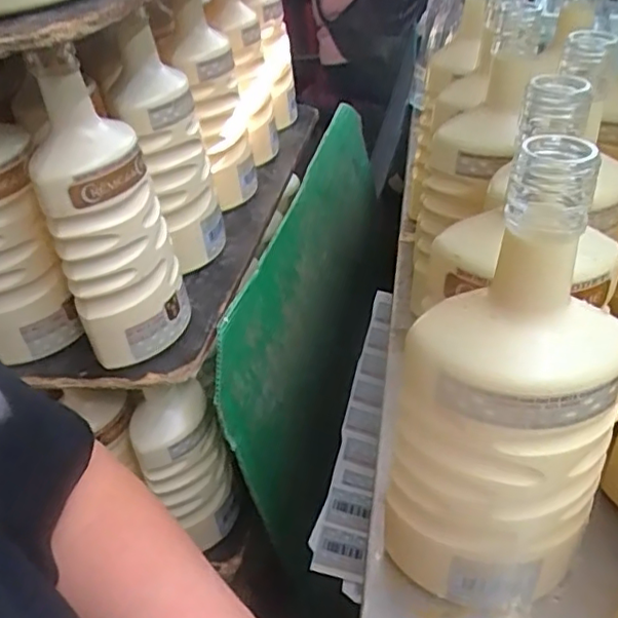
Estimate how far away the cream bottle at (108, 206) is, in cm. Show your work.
Edges: (45, 49), (150, 358)
Physical size ~ 24.1 cm
Size in the image = sqrt((150 - 45)**2 + (358 - 49)**2) = 326 px
Focal length ~ 630 px
Depth = focal length * physical size / size in the image = 630 * 24.1 / 326 = 46.6 cm
